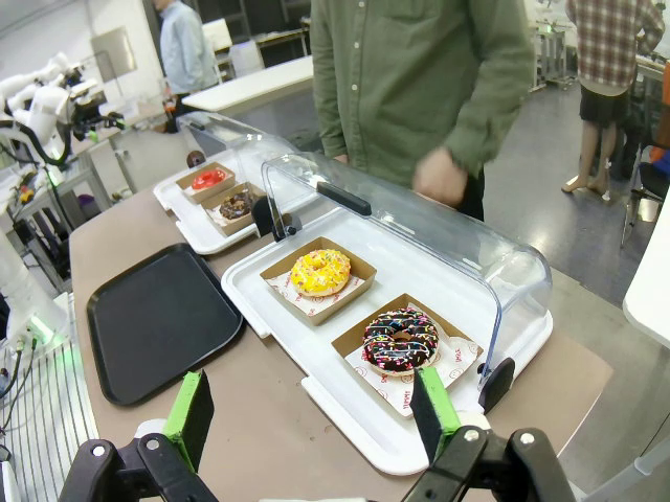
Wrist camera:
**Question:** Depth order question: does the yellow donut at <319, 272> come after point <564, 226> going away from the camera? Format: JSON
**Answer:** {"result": false}

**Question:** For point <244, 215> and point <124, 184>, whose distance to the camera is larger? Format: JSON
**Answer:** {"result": "point <124, 184>"}

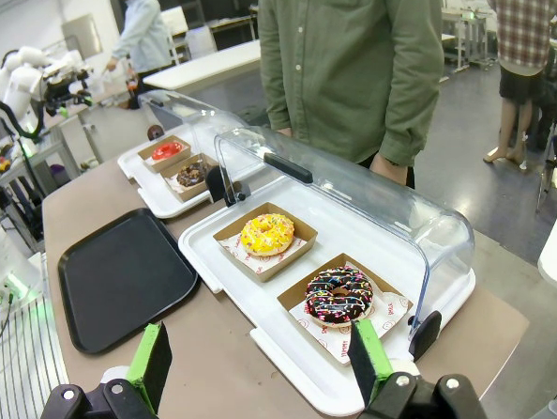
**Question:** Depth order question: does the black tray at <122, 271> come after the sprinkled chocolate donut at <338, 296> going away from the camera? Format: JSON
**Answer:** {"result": true}

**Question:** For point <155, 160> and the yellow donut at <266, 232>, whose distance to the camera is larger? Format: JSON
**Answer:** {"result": "point <155, 160>"}

